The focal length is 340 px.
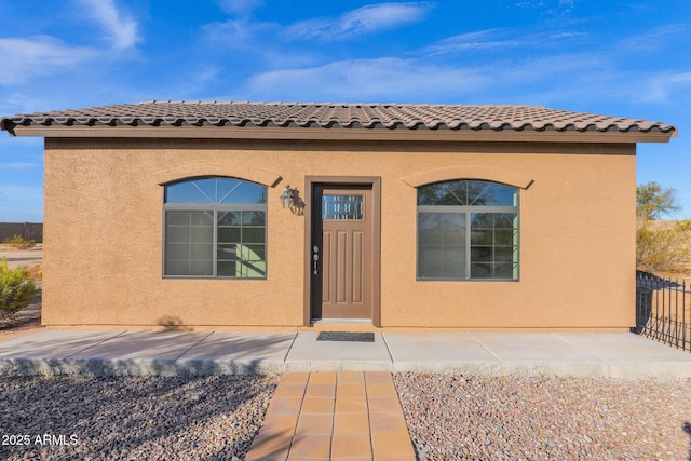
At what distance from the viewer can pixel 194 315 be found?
20.2ft

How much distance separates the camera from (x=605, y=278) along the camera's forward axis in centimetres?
614

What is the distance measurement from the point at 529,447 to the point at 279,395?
257 centimetres

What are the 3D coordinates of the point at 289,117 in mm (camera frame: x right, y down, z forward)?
(-1060, -2161, 6539)

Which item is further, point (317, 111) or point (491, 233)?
point (317, 111)

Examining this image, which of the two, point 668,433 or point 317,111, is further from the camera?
point 317,111

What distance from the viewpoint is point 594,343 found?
5.44 meters

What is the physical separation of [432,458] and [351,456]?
27.0 inches

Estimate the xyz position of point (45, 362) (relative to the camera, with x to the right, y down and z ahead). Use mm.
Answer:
(-4036, 1774, 4621)

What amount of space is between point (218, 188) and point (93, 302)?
3015 millimetres

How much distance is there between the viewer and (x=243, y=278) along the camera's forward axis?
6.25 metres

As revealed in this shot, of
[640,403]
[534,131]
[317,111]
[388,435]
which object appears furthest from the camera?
[317,111]

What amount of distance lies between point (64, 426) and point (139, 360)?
126 cm

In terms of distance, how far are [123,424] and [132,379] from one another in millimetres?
1224

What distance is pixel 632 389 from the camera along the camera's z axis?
167 inches

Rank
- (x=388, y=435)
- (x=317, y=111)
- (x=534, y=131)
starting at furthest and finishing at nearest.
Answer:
1. (x=317, y=111)
2. (x=534, y=131)
3. (x=388, y=435)

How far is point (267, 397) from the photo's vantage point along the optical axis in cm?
393

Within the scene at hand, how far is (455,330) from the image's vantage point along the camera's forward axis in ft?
20.1

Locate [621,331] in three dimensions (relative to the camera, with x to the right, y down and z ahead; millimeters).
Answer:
(4903, 1804, 6098)

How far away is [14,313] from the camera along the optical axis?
716 centimetres

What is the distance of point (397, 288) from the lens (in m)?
6.18

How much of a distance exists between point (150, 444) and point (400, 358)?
3000 mm

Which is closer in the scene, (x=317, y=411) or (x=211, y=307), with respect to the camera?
(x=317, y=411)
